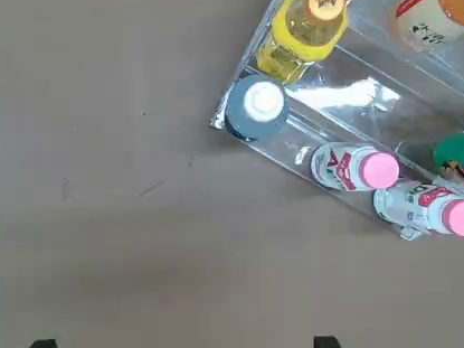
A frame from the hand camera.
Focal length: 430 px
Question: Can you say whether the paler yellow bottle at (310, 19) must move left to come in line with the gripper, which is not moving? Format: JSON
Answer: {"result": true}

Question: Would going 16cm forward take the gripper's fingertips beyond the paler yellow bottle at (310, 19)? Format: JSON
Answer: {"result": false}

